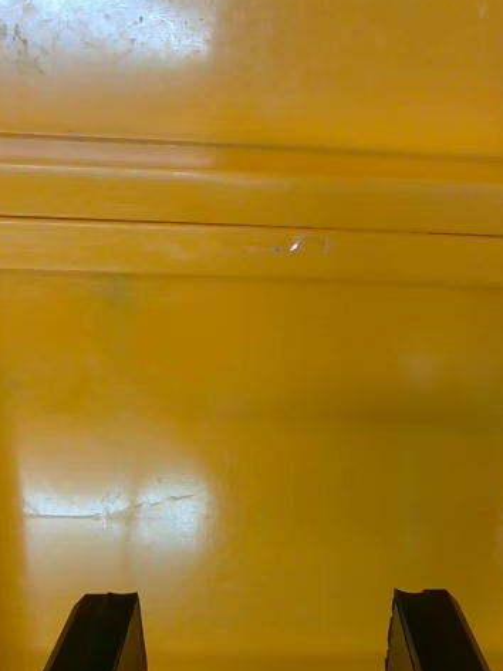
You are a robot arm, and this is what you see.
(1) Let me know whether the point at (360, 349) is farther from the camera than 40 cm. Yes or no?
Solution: no
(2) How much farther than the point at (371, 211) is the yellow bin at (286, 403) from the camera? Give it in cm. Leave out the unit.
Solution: 9.3
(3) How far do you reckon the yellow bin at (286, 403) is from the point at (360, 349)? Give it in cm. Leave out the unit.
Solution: 4.1
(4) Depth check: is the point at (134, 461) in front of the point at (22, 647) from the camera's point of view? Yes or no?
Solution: yes
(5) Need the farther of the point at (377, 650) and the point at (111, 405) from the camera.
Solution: point at (377, 650)
